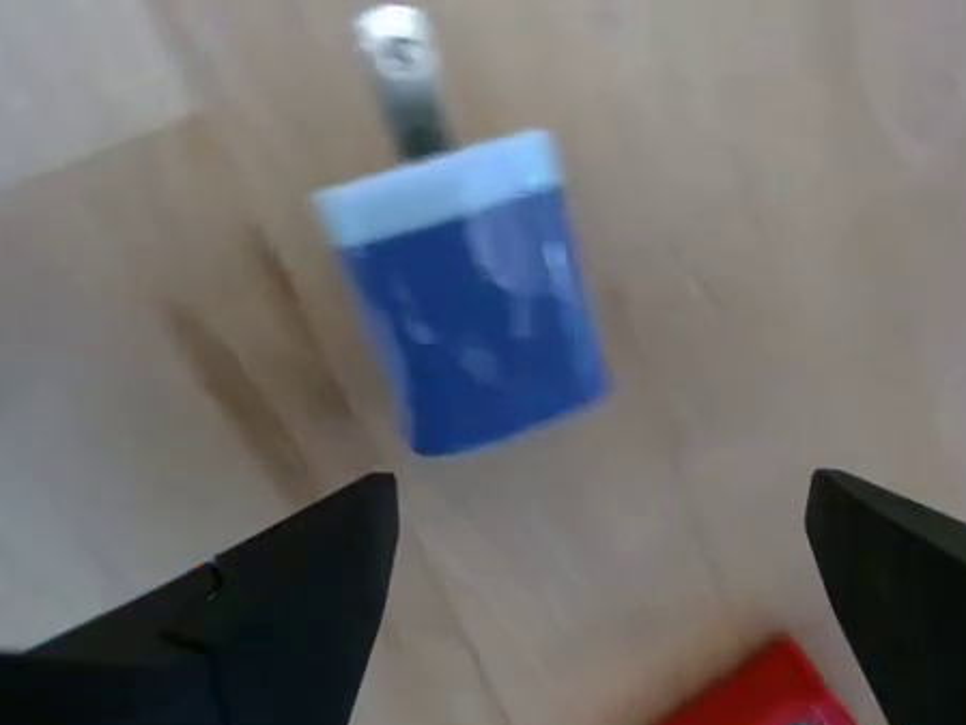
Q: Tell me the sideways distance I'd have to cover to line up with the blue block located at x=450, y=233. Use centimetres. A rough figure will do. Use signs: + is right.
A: -2
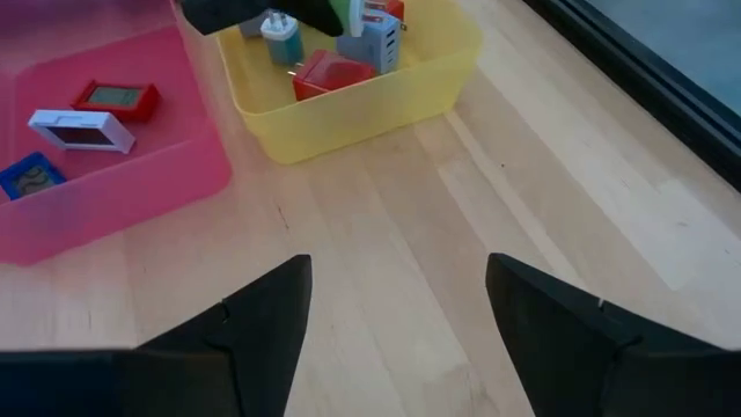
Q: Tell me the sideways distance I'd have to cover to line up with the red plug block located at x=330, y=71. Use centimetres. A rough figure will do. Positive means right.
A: -4
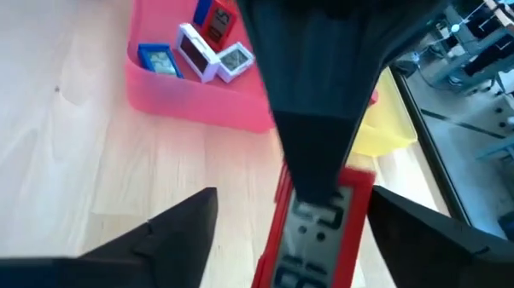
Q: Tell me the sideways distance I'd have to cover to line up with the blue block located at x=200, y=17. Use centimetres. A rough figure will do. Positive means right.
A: -10
